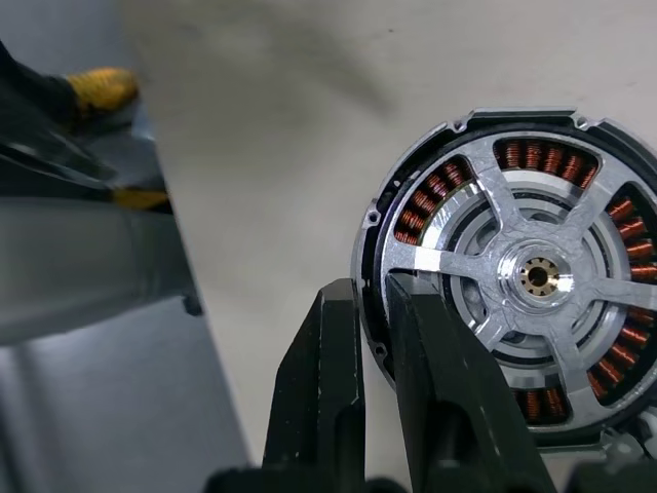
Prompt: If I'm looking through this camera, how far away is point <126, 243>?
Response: 32.5 cm.

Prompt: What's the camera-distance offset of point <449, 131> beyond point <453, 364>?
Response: 3.5 cm.

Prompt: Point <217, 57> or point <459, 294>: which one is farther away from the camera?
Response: Point <217, 57>.

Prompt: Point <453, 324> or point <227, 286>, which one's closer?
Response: Point <453, 324>.

